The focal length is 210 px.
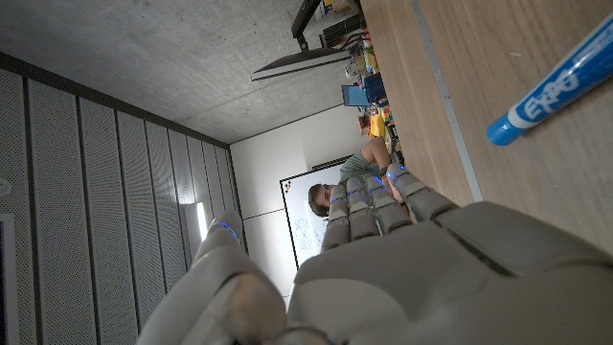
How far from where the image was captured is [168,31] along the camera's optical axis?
1.10m

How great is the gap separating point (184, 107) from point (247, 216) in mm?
1261

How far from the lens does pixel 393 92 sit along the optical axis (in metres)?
0.45

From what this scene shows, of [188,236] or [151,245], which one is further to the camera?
[188,236]

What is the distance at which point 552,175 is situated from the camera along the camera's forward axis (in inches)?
5.36

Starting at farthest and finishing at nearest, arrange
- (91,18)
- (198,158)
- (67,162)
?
(198,158) → (67,162) → (91,18)

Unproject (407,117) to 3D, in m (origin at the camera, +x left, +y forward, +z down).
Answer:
(-0.188, 0.400, -0.114)

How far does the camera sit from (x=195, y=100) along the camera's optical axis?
1699 millimetres

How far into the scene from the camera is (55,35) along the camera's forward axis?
39.34 inches

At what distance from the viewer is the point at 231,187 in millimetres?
2509

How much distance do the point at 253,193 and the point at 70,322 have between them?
1.69m

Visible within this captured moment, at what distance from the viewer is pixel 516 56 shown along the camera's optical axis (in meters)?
0.14

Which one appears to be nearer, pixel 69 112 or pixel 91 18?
pixel 91 18

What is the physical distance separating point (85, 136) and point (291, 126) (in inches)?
67.52

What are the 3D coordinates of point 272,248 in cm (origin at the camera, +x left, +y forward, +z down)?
(40.5, 245.1, 69.6)

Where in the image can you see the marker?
[551,84]

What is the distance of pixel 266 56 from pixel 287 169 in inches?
48.14

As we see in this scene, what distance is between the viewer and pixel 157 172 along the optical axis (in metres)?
1.65
